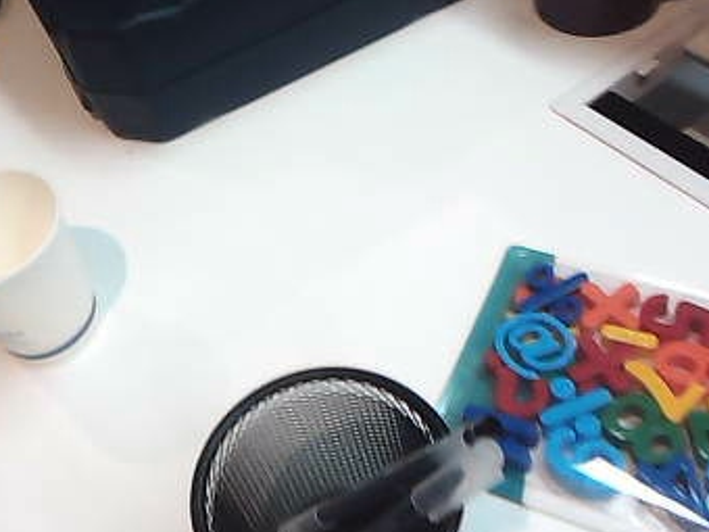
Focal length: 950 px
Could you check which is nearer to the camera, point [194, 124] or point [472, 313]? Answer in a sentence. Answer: Point [472, 313] is closer.
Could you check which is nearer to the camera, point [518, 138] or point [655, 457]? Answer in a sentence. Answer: Point [655, 457] is closer.
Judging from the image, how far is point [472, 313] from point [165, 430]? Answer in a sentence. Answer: The distance is about 15.8 cm.
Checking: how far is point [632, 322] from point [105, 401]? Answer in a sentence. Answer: I'd say 25.1 cm.
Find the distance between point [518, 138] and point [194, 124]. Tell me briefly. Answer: 19.1 cm or so.
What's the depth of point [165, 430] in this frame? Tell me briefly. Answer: 44.8 cm, roughly.
